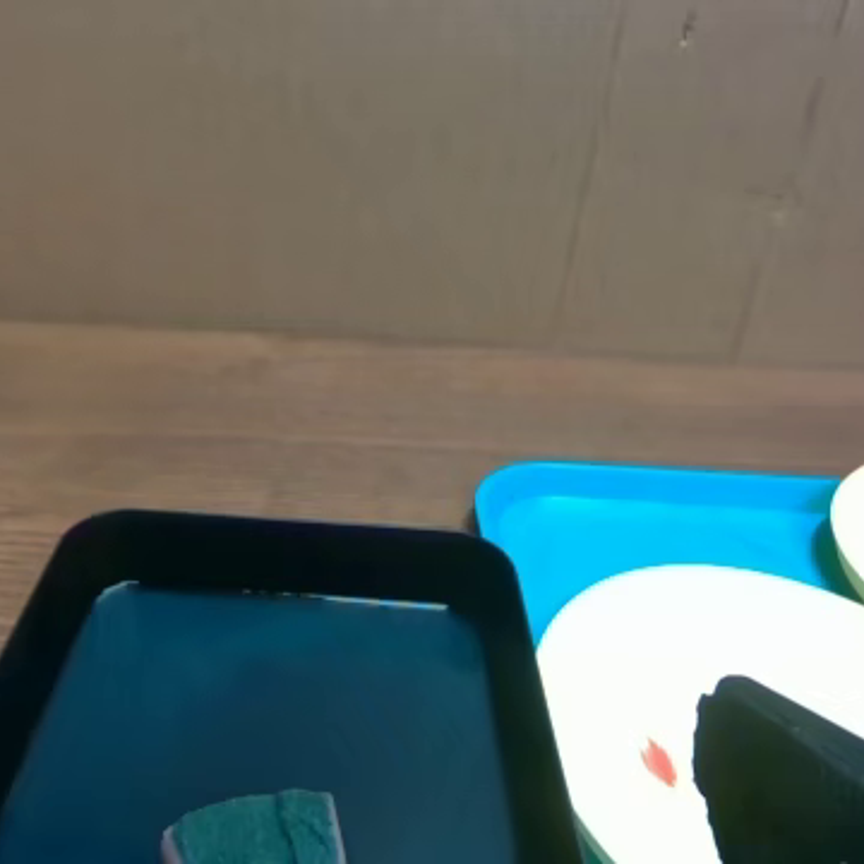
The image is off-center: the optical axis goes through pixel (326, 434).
Prompt: Express the green sponge's location in a fingertip-centered frame whose axes match the camera (x right, y up, z backward). Units: millimeters.
Response: (-17, -80, -128)

